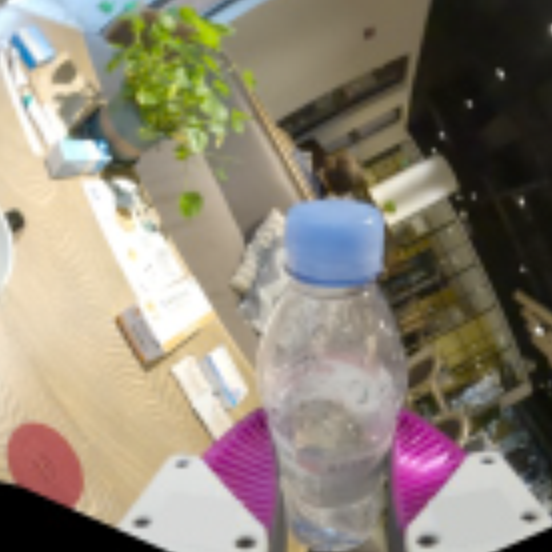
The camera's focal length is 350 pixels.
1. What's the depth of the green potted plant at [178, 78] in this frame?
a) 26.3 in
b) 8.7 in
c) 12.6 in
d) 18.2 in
d
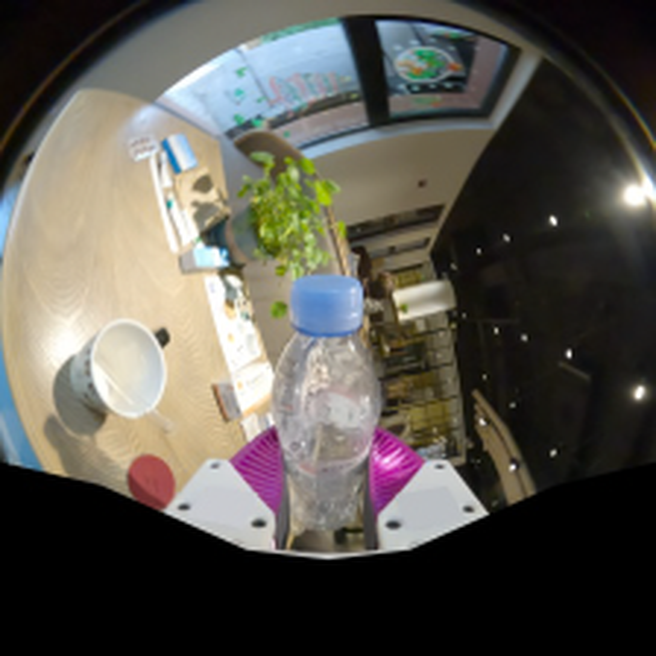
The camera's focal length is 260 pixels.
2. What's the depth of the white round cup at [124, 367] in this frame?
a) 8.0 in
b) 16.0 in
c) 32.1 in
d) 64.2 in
a
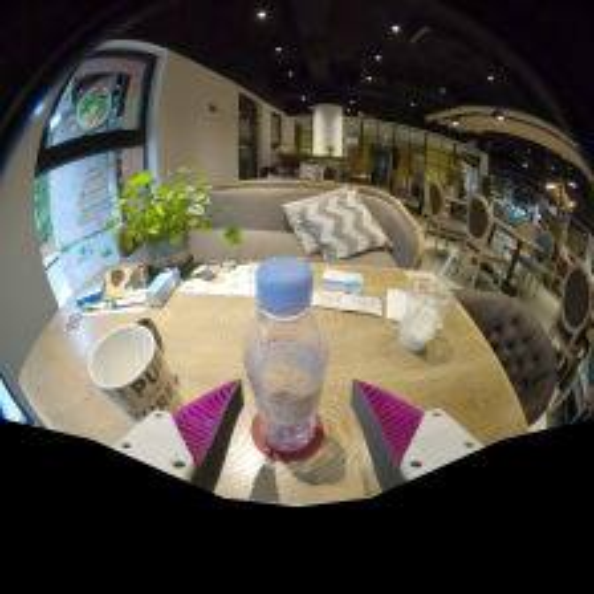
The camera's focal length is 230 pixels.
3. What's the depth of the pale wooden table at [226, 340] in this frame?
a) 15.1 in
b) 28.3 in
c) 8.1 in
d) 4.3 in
a
